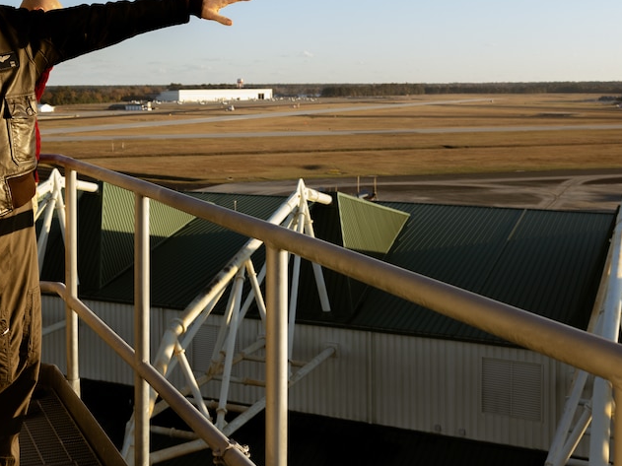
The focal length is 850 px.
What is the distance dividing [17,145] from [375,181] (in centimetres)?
5602

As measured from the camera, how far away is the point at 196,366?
19.2 metres

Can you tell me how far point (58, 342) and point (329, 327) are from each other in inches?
248

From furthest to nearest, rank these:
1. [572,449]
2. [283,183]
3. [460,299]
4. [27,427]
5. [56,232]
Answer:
[283,183], [56,232], [572,449], [27,427], [460,299]

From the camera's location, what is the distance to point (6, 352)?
3512 millimetres

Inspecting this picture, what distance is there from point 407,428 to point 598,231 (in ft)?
23.6

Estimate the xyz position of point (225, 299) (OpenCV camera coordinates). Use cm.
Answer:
(-205, 159, 2036)

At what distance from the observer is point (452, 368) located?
1680 cm

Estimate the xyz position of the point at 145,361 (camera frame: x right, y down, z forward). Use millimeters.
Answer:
(-726, 560, 3745)

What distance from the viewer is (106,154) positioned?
250 ft

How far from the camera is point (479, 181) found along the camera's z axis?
204 ft

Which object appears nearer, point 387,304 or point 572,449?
point 572,449

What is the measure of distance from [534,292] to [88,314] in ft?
50.3

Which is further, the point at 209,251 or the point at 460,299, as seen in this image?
the point at 209,251

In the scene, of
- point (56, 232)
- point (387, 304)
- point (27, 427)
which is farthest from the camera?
point (56, 232)

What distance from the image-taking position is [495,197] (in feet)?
175

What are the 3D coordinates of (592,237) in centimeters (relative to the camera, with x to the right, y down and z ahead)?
(655, 10, 2023)

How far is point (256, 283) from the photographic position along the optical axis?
43.6 ft

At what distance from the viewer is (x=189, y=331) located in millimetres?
15756

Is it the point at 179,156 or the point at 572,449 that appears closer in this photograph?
the point at 572,449

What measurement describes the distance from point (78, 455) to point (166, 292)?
603 inches

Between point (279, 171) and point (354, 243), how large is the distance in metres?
47.1

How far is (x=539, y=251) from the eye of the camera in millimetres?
19812
